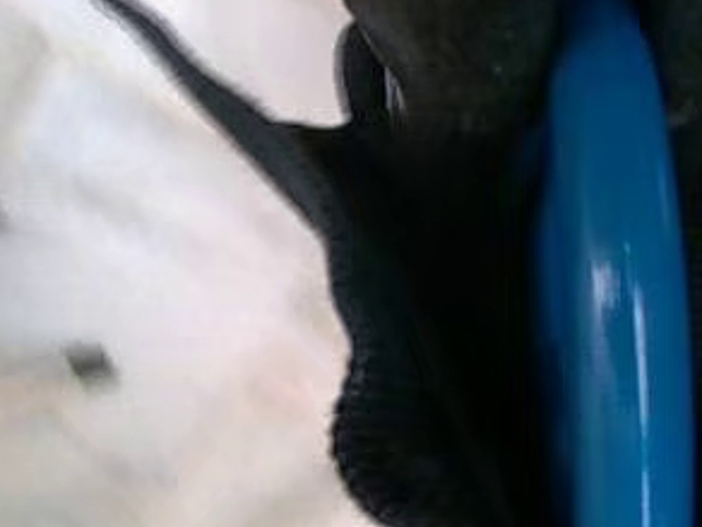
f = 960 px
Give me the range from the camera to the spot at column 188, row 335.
0.930 metres.
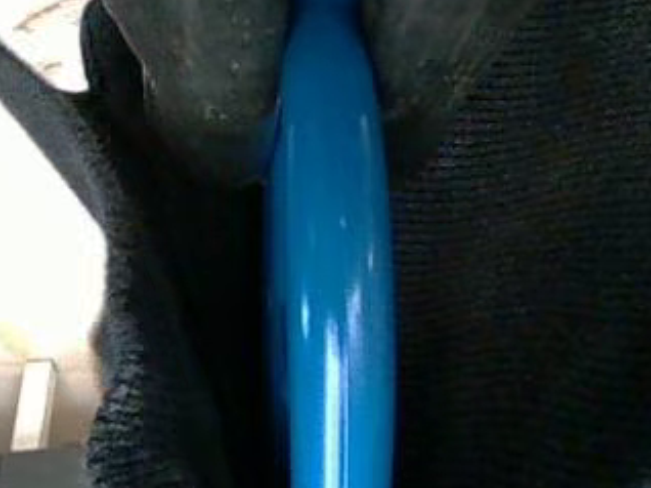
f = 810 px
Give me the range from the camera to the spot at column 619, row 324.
0.087 metres.
